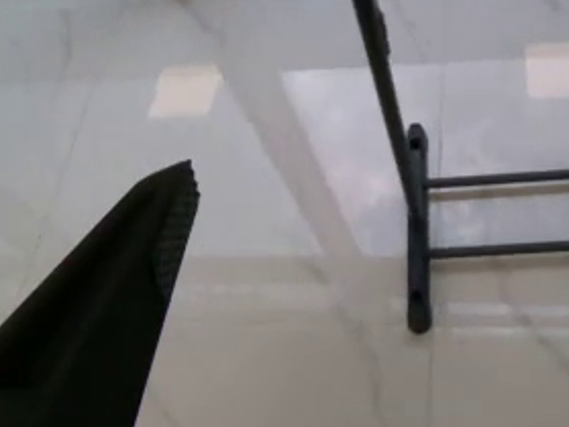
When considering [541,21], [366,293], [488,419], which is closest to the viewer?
[488,419]

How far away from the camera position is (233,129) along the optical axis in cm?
139.3

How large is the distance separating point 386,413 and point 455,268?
0.892 feet

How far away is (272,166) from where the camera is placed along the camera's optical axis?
4.353ft

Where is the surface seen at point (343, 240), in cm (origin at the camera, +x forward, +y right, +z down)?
(121.3, 11.1, 4.9)

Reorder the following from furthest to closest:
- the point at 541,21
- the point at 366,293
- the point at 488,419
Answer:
the point at 541,21
the point at 366,293
the point at 488,419

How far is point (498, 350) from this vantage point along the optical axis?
1.046 m

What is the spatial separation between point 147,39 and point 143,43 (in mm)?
14

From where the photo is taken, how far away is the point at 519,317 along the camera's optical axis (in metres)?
1.060

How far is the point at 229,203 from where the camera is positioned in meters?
1.314

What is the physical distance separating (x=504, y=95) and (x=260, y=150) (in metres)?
0.500

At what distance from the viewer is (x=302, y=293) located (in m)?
1.188

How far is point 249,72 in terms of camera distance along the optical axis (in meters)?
1.452

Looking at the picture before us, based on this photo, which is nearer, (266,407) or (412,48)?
(266,407)

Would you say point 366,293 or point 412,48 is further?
point 412,48

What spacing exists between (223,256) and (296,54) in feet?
1.577

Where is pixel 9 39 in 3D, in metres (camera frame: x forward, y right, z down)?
(1.681, -0.641, -0.412)

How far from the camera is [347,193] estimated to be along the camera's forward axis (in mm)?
1256

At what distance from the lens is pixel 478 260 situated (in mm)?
1127

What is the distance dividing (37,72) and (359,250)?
2.926ft

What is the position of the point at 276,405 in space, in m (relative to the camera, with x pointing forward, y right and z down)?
(1.109, -0.010, 0.315)

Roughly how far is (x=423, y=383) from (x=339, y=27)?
79.0 cm

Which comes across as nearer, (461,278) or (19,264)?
(461,278)
